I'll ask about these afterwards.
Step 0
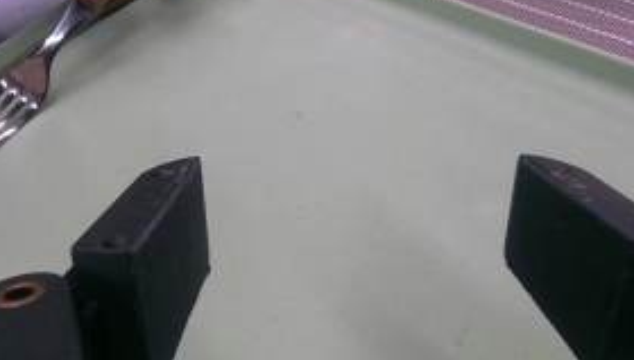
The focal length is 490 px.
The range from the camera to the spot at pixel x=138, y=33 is 31.5 cm.
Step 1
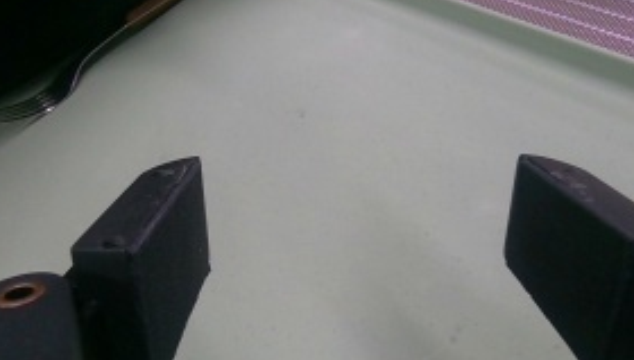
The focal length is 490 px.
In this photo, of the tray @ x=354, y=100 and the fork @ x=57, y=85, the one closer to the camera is the tray.
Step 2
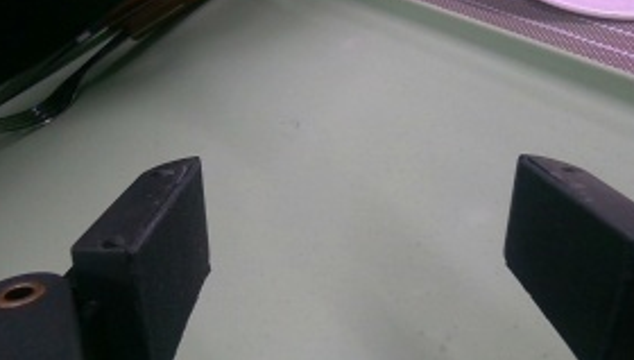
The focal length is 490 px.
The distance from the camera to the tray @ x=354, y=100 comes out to 24.0 cm.
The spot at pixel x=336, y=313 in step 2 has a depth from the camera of 17.3 cm.
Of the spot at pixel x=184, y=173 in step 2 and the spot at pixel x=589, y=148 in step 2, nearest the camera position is the spot at pixel x=184, y=173 in step 2.
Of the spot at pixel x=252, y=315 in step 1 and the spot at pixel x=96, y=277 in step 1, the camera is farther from the spot at pixel x=252, y=315 in step 1.
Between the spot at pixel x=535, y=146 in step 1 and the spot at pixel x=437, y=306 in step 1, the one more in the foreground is the spot at pixel x=437, y=306 in step 1.
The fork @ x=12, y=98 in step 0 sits 30.0 cm from the camera.
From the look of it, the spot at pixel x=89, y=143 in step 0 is 26.0 cm from the camera.
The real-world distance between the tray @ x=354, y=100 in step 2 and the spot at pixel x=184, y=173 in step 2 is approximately 15.3 cm.
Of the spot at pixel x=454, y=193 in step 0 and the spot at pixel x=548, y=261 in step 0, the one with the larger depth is the spot at pixel x=454, y=193 in step 0.
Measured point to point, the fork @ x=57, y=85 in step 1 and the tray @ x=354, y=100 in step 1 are 19.3 cm apart.
